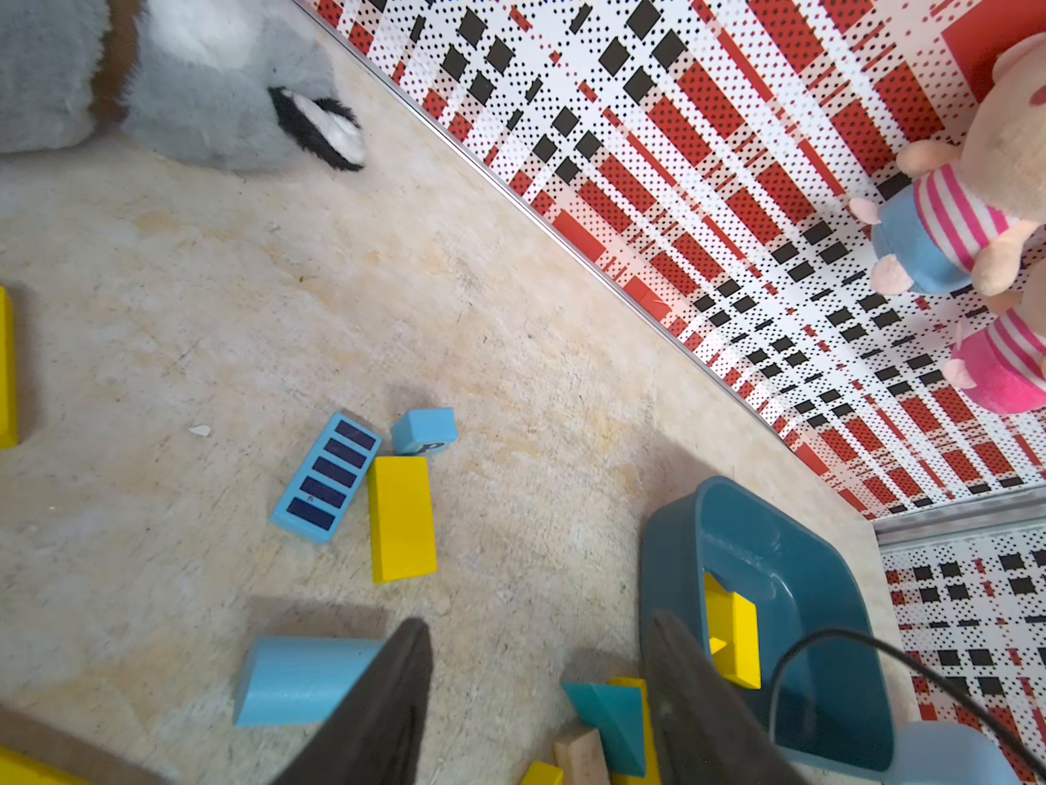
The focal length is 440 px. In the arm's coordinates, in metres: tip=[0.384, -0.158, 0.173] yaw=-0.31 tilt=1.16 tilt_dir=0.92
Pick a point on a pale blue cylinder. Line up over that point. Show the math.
Pale blue cylinder: at (301, 680)
Where the gripper would land: (342, 664)
Error right in the picture ≈ -0.015 m
Error up in the picture ≈ -0.006 m
Picture right, in the arm's axes = (cos(yaw), sin(yaw)) = (cos(-0.31), sin(-0.31)) = (0.952, -0.305)
Picture up, in the arm's axes = (-sin(yaw), cos(yaw)) = (0.305, 0.952)
Move = error right × picture right + error up × picture up = -0.015 × (0.952, -0.305) + (-0.006) × (0.305, 0.952) = (-0.016, -0.001) m
Goal = tip + move = (0.384, -0.158) + (-0.016, -0.001) = (0.368, -0.159) m
Length of the move = √((-0.016)² + (-0.001)²) = 0.016 m
Lined up before the move (within 0.02 m)? 0.016 < 0.02, so yes
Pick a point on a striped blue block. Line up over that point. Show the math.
Striped blue block: at (325, 478)
Where the gripper would land: (342, 664)
Error right in the picture ≈ -0.022 m
Error up in the picture ≈ 0.076 m
Picture right, in the arm's axes = (cos(yaw), sin(yaw)) = (cos(-0.31), sin(-0.31)) = (0.952, -0.305)
Picture up, in the arm's axes = (-sin(yaw), cos(yaw)) = (0.305, 0.952)
Move = error right × picture right + error up × picture up = -0.022 × (0.952, -0.305) + 0.076 × (0.305, 0.952) = (0.002, 0.079) m
Goal = tip + move = (0.384, -0.158) + (0.002, 0.079) = (0.386, -0.079) m
Length of the move = √(0.002² + 0.079²) = 0.079 m
Lined up before the move (within 0.02 m)? 0.079 ≥ 0.02, so no
